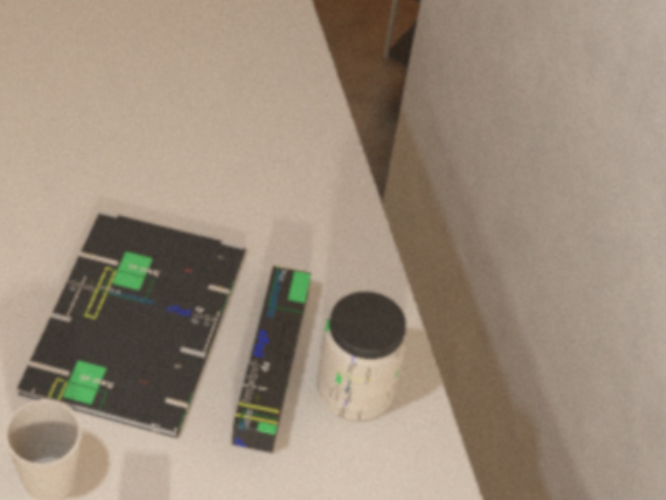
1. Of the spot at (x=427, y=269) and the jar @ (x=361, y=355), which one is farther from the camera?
The spot at (x=427, y=269) is further away.
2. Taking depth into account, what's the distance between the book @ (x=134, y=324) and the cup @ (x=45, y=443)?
About 0.17 m apart.
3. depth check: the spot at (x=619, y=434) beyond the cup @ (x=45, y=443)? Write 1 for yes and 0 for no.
1
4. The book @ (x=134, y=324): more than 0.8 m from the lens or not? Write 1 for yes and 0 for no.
1
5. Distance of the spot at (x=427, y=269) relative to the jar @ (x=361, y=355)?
The distance is about 0.83 m.
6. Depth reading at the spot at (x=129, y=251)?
Around 1.44 m.
